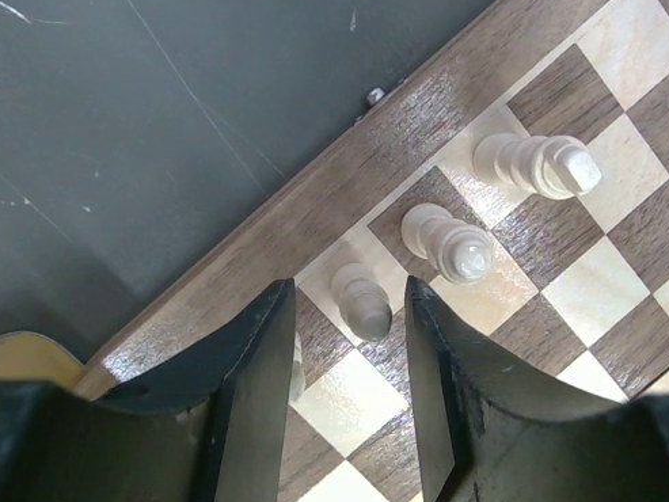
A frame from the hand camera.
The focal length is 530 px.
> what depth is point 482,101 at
17.1 centimetres.
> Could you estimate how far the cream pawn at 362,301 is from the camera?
15.4 centimetres.
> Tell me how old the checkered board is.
Can't tell its age from a photo.
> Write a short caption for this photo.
Black gripper over pale chess pieces
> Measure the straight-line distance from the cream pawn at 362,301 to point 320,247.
3.1 centimetres.
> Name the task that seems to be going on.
Grasping or placing a chess piece
